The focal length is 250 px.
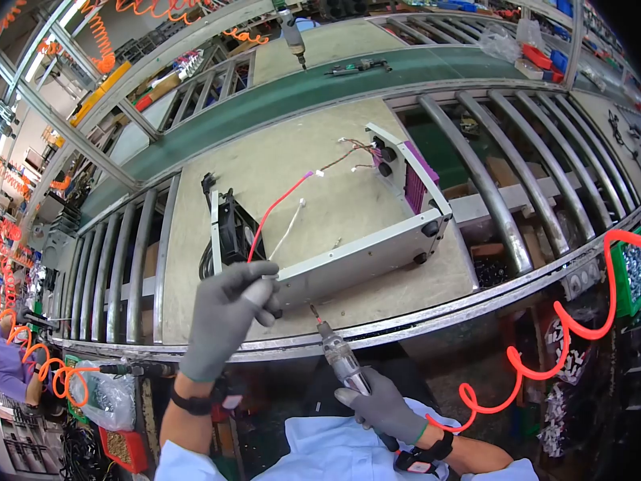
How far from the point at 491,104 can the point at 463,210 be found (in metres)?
1.485

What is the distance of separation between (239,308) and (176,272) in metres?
0.432

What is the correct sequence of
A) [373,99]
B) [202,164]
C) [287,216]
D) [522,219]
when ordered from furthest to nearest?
[522,219] > [202,164] > [373,99] > [287,216]

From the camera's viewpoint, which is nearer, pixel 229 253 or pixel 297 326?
pixel 229 253

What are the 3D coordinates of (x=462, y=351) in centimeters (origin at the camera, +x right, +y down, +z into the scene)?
(70.6, 53.2, 97.5)

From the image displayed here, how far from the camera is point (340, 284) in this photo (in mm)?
430

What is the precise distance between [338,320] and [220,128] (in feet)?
2.795

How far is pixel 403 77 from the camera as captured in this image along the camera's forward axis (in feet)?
2.243

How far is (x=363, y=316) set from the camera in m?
0.413

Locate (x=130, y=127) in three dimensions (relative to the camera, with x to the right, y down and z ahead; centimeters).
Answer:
(-137.8, -85.8, 127.2)

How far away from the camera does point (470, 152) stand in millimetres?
516

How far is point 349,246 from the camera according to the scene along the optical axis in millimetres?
314

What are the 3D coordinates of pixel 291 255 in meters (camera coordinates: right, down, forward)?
(-0.057, 0.030, 0.489)

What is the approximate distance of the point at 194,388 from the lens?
22.4 centimetres

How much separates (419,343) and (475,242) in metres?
0.517

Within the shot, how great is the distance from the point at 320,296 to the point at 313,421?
10.88 inches

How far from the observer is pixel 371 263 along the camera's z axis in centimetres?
41.4

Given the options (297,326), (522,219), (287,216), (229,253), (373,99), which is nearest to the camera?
(229,253)

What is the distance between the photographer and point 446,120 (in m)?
0.578

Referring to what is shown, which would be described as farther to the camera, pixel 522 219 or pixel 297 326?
pixel 522 219

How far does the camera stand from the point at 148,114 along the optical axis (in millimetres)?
1204

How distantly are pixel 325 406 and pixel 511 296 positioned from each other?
43.5 centimetres
